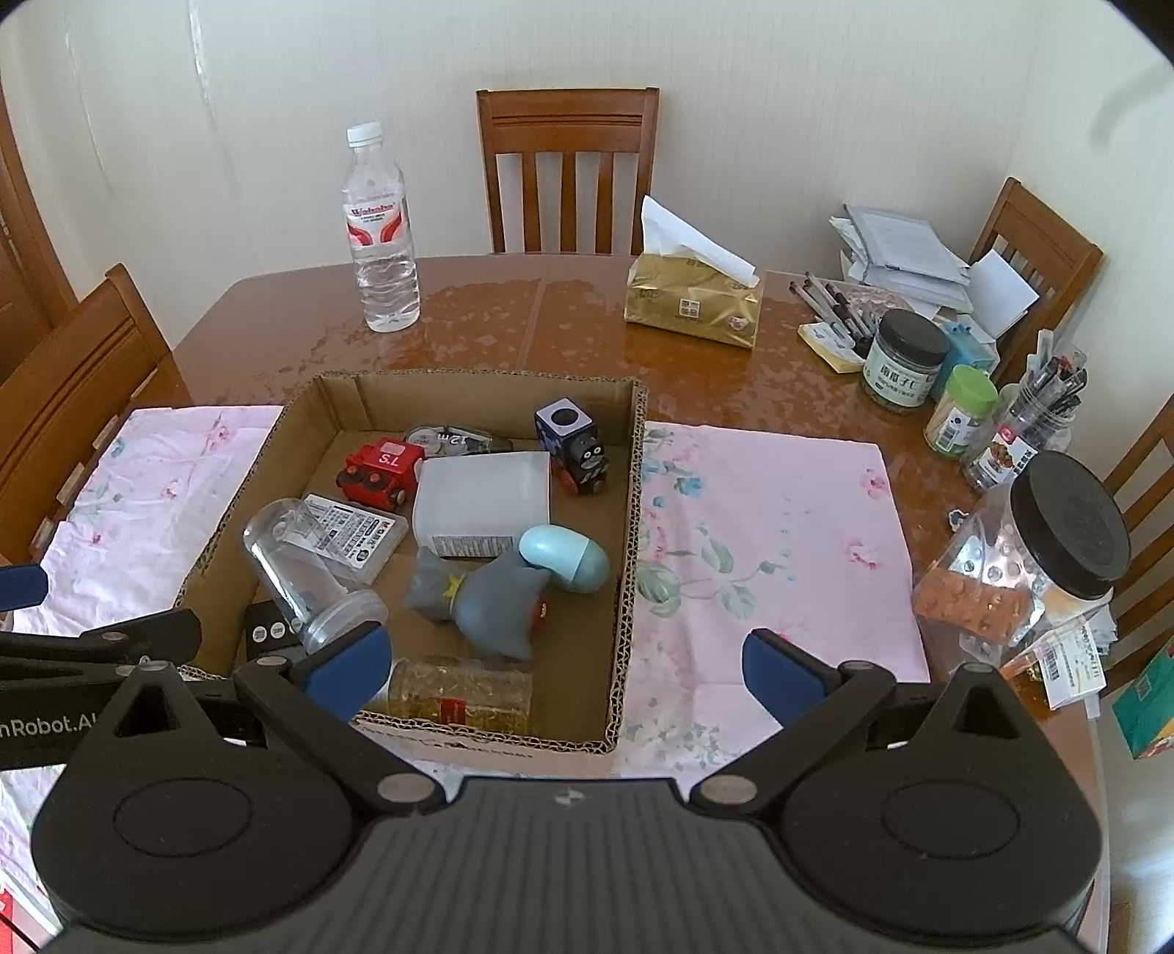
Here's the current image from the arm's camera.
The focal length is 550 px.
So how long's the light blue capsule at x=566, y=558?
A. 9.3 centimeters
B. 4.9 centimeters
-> B
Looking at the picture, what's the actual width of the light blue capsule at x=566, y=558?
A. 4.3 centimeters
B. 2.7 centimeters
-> B
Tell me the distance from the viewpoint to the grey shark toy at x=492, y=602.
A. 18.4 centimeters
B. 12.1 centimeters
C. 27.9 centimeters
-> C
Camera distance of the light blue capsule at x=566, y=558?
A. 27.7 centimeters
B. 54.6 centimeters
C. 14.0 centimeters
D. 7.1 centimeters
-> A
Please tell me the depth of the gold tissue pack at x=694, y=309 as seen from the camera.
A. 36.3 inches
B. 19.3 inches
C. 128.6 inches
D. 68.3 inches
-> B
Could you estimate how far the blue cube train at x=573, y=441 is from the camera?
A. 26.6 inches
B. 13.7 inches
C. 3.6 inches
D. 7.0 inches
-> B
